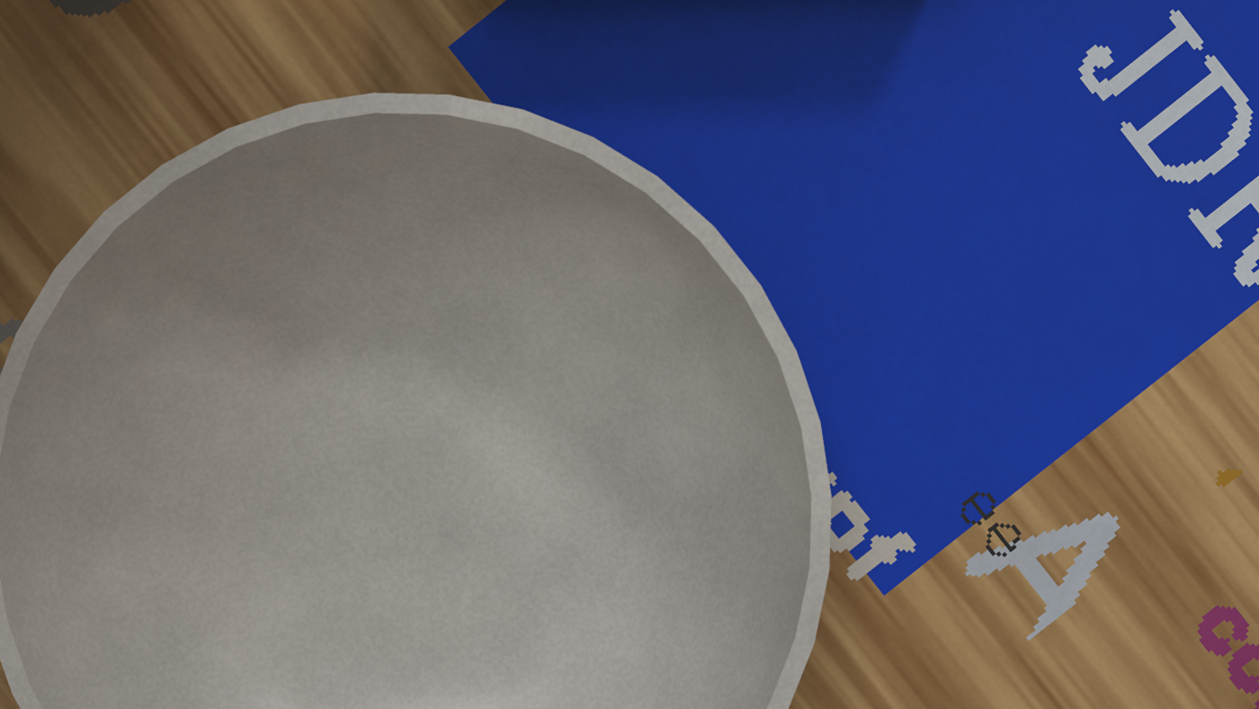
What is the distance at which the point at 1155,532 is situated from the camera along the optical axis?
247mm

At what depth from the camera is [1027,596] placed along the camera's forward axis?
9.73 inches

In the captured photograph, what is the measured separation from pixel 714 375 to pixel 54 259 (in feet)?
0.384

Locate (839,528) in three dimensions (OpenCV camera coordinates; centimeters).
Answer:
(3.7, 3.1, 24.7)

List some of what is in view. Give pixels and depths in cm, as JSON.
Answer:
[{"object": "bowl", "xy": [406, 434], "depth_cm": 24.2}]

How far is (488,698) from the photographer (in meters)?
0.243

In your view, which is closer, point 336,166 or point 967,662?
point 336,166

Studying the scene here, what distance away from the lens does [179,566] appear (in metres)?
0.238

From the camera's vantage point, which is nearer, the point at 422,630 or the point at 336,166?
the point at 336,166

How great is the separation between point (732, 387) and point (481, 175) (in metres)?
0.053

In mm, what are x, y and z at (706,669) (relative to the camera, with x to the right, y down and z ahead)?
(13, 51, 229)

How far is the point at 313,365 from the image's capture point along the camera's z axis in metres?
0.242

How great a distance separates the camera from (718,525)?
0.233m

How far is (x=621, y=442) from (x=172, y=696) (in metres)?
0.085

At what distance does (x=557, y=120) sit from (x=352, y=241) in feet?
0.136

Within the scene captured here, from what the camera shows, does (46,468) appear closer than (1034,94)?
Yes

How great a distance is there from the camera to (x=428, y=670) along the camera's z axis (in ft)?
0.799

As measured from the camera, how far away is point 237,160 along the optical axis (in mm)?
214
